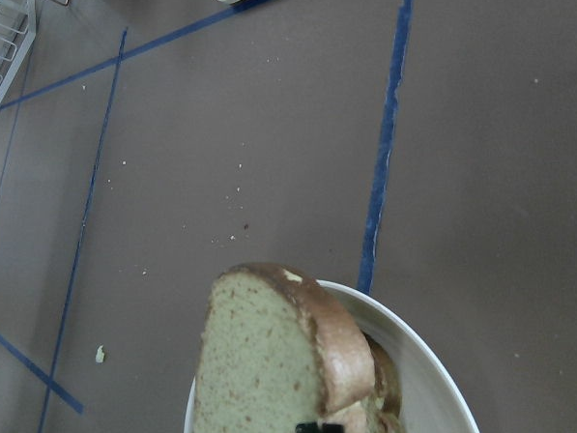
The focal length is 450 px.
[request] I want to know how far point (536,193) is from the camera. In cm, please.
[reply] 20.7 cm
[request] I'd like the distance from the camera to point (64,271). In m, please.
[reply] 0.550 m
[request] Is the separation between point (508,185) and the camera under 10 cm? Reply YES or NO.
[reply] NO
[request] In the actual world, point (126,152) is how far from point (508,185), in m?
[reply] 0.404 m
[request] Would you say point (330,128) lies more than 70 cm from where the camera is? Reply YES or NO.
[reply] NO
